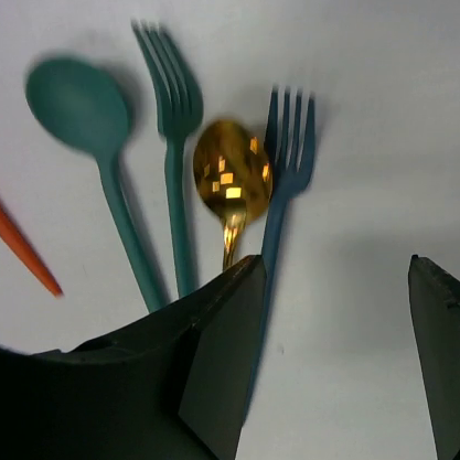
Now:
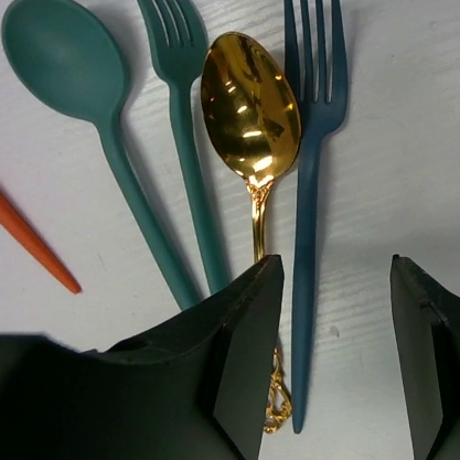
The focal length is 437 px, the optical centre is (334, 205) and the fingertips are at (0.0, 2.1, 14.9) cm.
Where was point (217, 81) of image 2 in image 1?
[211, 151]
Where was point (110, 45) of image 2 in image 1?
[121, 102]
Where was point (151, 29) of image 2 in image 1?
[160, 97]
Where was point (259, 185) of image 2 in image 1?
[233, 224]
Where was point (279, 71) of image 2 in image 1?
[260, 145]
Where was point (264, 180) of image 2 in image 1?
[237, 224]
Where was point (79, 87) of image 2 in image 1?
[87, 130]
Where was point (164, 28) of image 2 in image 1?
[170, 97]
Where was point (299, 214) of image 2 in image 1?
[263, 253]
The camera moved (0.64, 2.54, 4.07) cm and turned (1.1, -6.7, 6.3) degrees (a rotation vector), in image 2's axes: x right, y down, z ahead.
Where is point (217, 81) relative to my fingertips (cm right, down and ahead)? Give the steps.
Match in image 1: (211, 151)
Lens distortion: small
Corrected for the turn = (211, 151) rotated by (-1.1, 6.7, -6.3) degrees = (260, 171)
Parallax in y = 171 - 81 = 90 px
Pixels from centre = 171 - 205 = -34 px
Depth = (focal length · move down - pixels from centre · move ahead) / parallax = (437 · 2.54 - (-34) · 4.07) / 90 = (1109.98 - (-138.38)) / 90 = 1248.36 / 90 = 13.9 cm
Right of the camera = (x - centre x) · depth / focal length = (217 - 334) · 13.9 / 437 = -3.7 cm
Down from the camera = (y - centre y) · depth / focal length = (81 - 205) · 13.9 / 437 = -3.9 cm
Offset = (right, down, depth) - fingertips = (-3.7, -3.9, 13.9) - (0.0, 2.1, 14.9) = (-3.7, -6.0, -1.0) cm
Between the fingers? no
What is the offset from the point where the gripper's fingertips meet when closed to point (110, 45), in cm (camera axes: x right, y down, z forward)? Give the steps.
Match in image 1: (121, 102)
Lens distortion: small
Corrected for the turn = (121, 102) rotated by (-1.1, 6.7, -6.3) degrees = (173, 136)
Parallax in y = 136 - 45 = 91 px
Pixels from centre = 136 - 205 = -69 px
Depth = (focal length · move down - pixels from centre · move ahead) / parallax = (437 · 2.54 - (-69) · 4.07) / 91 = (1109.98 - (-280.83)) / 91 = 1390.81 / 91 = 15.3 cm
Right of the camera ≈ -8.0 cm
Down from the camera ≈ -5.7 cm
Offset = (right, down, depth) - fingertips = (-8.0, -5.7, 15.3) - (0.0, 2.1, 14.9) = (-8.0, -7.8, 0.4) cm
Between the fingers? no
